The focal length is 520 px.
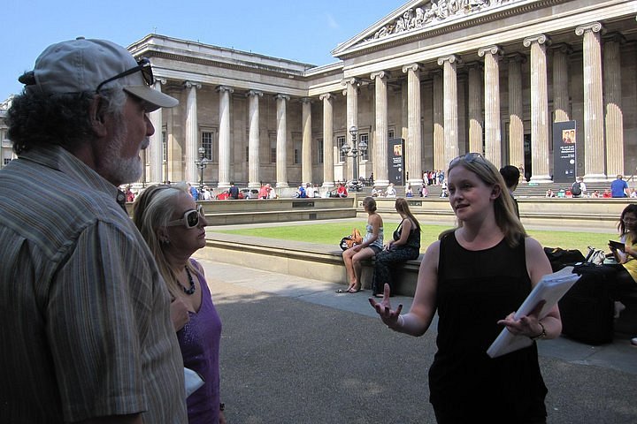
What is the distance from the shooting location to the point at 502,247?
8.95 ft

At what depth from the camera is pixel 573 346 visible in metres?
6.04

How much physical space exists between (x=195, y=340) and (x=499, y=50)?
1528 inches

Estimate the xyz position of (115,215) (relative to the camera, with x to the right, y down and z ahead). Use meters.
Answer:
(-0.53, 0.01, 1.34)

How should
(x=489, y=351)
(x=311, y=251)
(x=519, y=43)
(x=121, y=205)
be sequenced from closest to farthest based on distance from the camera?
1. (x=121, y=205)
2. (x=489, y=351)
3. (x=311, y=251)
4. (x=519, y=43)

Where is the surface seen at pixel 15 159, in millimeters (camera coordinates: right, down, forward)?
(-891, -155, 1515)

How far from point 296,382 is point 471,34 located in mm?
37884

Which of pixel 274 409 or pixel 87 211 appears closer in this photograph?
pixel 87 211

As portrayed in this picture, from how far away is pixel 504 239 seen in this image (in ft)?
9.06

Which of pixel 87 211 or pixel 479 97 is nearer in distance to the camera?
pixel 87 211

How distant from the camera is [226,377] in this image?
17.1 ft

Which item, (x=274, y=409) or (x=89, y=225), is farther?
(x=274, y=409)

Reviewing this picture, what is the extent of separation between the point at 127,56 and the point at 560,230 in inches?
722

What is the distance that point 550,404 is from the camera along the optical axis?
4.39m

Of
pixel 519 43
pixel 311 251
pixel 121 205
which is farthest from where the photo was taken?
pixel 519 43

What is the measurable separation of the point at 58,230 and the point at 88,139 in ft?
1.40

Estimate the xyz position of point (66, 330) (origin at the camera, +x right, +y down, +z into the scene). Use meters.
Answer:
(-0.59, 0.28, 1.21)

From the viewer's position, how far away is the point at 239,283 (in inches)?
408

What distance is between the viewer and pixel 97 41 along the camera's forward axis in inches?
64.1

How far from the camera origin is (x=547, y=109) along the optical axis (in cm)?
3494

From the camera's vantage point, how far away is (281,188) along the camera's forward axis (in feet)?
171

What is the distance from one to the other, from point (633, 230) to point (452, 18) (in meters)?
35.5

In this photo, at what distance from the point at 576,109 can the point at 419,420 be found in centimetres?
3954
